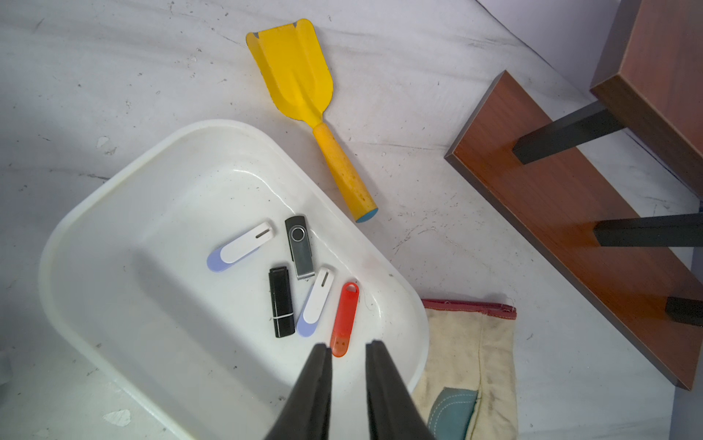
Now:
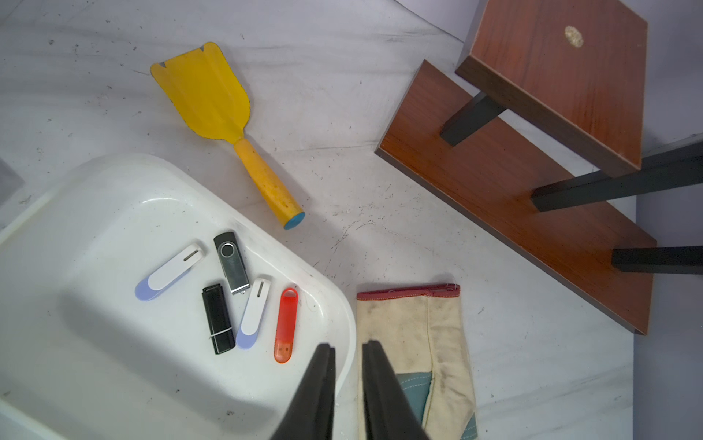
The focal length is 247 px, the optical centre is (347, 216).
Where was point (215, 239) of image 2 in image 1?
[287, 221]
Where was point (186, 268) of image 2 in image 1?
[257, 246]
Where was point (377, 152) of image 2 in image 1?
[447, 158]
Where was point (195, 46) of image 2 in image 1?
[284, 21]
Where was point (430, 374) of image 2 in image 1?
[476, 393]
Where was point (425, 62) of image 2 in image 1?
[505, 73]
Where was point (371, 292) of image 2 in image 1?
[429, 300]
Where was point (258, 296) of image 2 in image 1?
[322, 286]
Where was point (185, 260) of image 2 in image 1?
[256, 237]
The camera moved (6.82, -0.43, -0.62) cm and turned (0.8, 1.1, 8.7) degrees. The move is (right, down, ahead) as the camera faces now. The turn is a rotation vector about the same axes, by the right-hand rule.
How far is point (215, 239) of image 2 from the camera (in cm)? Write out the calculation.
Same point in image 1: (287, 221)
Lens distortion: small
Corrected for the turn = (287, 221) rotated by (-0.8, -1.1, -8.7) degrees = (284, 234)
Parallax in x = 284 − 215 = 69 px
Pixels from centre = 284 − 347 = -63 px
Depth = (focal length × move right − pixels from centre × move ahead) ÷ parallax = (247 × 6.82 − (-63) × (-0.62)) ÷ 69 = (1684.54 − 39.06) ÷ 69 = 1645.48 ÷ 69 = 23.8 cm
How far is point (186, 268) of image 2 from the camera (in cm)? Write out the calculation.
Same point in image 1: (257, 246)
Lens distortion: small
Corrected for the turn = (257, 246) rotated by (-0.8, -1.1, -8.7) degrees = (257, 263)
Parallax in x = 257 − 186 = 71 px
Pixels from centre = 257 − 347 = -90 px
Depth = (focal length × move right − pixels from centre × move ahead) ÷ parallax = (247 × 6.82 − (-90) × (-0.62)) ÷ 71 = (1684.54 − 55.8) ÷ 71 = 1628.74 ÷ 71 = 22.9 cm
